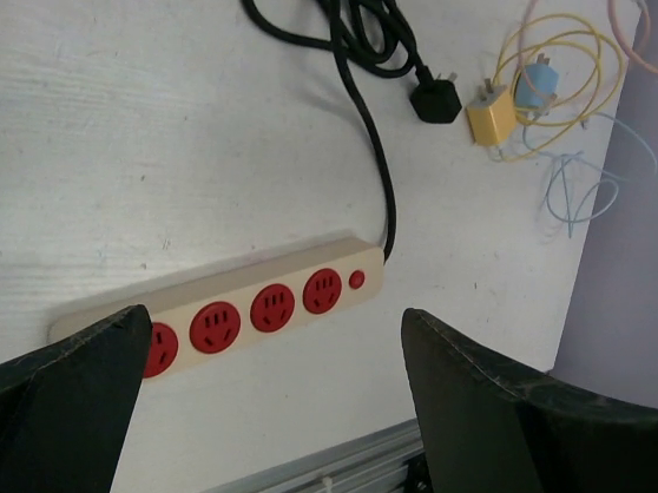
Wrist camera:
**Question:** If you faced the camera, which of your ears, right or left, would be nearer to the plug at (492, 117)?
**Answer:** Left.

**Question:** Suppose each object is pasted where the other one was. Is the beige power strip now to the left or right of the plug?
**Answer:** Right.

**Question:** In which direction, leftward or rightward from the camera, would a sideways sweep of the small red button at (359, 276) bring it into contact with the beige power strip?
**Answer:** Leftward.

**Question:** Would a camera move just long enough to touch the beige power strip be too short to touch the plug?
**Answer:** Yes.

